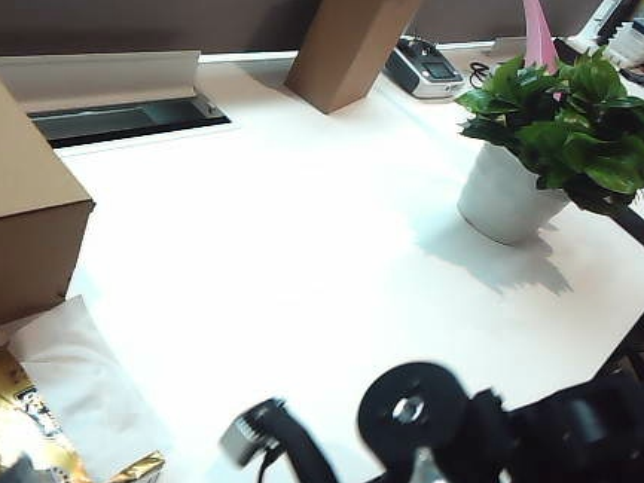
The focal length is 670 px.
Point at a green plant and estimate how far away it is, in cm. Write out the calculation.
Position in the image: (595, 143)
Edges: (542, 188), (619, 78)
Size in the image = √((619 − 542)² + (188 − 78)²) = 134 px
Real size ≈ 17.4 cm
Distance from the camera = focal length × real size / size in the image = 670 × 17.4 / 134 = 87.0 cm
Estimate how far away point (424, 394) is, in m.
0.36
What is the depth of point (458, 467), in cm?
34.2
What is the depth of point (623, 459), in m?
0.35
